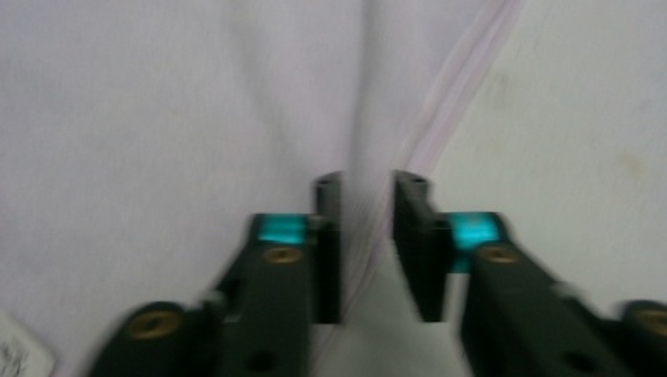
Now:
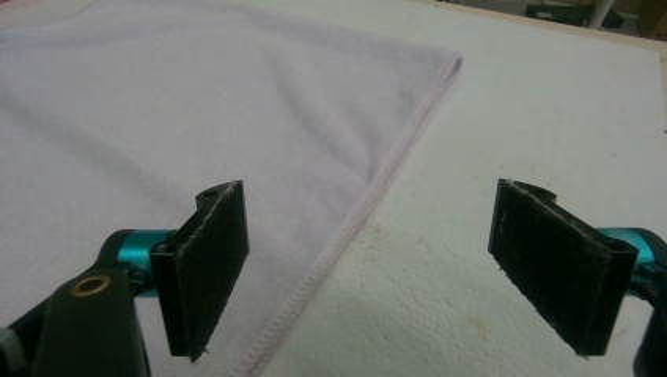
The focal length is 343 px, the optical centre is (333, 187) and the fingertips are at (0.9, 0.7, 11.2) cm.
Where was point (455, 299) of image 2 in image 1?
[602, 138]
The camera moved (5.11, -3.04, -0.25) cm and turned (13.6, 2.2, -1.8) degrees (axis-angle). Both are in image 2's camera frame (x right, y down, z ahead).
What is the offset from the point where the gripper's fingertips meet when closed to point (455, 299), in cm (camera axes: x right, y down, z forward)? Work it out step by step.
In image 1: (602, 138)
Lens distortion: small
Without the rotation = (602, 138) rotated by (-13.6, -2.2, 1.8) degrees = (581, 228)
Shift in x = 581 - 455 = 126 px
Pixels from centre = 581 - 333 = 248 px
Depth = (focal length × move right - pixels from centre × move ahead) / shift = (343 × 5.11 - 248 × (-0.25)) / 126 = (1752.73 - (-62)) / 126 = 1814.73 / 126 = 14.4 cm
Right of the camera = (x - centre x) × depth / focal length = (455 - 333) × 14.4 / 343 = 5.1 cm
Down from the camera = (y - centre y) × depth / focal length = (299 - 187) × 14.4 / 343 = 4.7 cm
Offset = (right, down, depth) - fingertips = (5.1, 4.7, 14.4) - (0.9, 0.7, 11.2) = (4.2, 4.0, 3.2) cm
Between the fingers? no
